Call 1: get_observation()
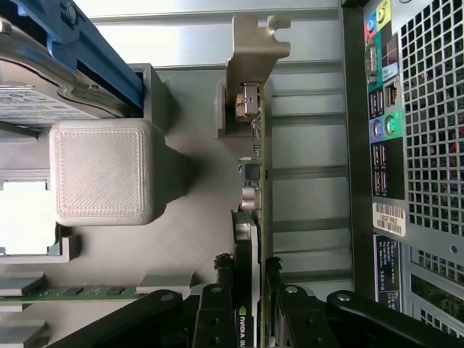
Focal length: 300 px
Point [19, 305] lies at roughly 18.9 cm from the camera.
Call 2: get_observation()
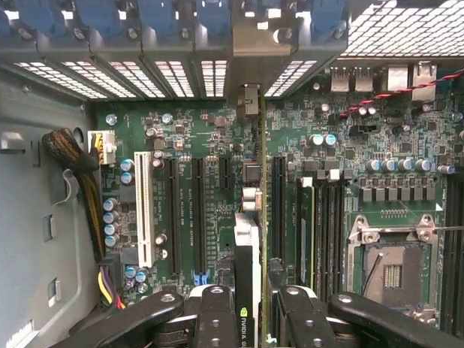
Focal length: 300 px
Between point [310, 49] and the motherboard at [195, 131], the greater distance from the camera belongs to the motherboard at [195, 131].
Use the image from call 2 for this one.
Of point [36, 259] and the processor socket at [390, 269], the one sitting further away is the processor socket at [390, 269].
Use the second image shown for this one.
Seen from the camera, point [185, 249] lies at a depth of 23.2 cm.
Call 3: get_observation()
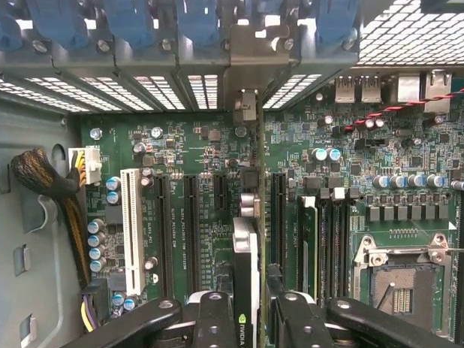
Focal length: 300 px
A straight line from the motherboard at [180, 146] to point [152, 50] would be 11.3 cm long.
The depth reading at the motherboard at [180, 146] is 20.8 cm.
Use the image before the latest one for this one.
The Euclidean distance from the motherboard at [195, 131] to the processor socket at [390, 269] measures 19.3 cm.
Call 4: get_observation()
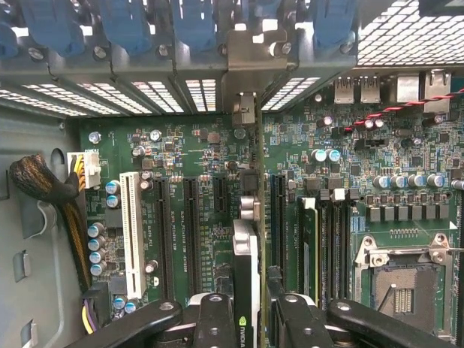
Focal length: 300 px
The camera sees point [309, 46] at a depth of 9.9 cm.
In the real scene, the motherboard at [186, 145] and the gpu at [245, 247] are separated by 9.3 cm, point to point.
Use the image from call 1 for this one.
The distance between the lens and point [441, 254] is 14.3 cm.
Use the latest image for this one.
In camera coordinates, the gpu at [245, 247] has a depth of 14.4 cm.
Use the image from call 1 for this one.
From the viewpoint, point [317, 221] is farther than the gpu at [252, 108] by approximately 8.7 cm.
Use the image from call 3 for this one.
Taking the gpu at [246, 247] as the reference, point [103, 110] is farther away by 4.1 cm.
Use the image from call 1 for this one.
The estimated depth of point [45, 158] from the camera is 21.4 cm.
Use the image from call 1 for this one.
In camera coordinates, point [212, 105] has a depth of 22.0 cm.
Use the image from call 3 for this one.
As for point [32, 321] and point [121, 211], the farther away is point [121, 211].
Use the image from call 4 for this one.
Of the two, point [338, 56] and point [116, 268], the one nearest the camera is point [338, 56].
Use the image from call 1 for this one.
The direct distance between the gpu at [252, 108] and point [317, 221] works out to 12.3 cm.
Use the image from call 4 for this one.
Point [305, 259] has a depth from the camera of 20.6 cm.
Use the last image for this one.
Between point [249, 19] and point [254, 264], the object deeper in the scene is point [254, 264].
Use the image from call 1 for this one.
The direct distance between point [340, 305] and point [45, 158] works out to 21.6 cm.
